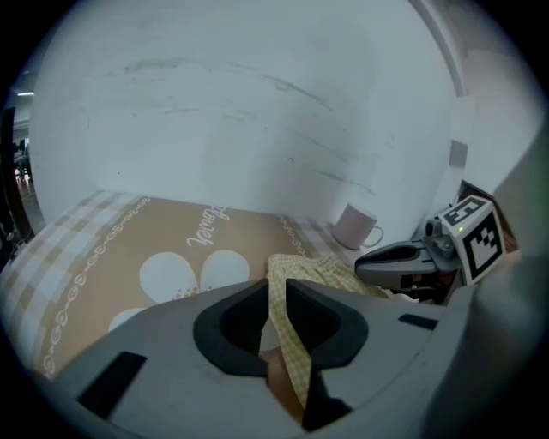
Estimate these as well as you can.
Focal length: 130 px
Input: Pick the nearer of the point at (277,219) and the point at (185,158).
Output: point at (185,158)
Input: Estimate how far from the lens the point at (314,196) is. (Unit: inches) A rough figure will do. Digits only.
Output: 13
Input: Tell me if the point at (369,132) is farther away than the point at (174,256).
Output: Yes
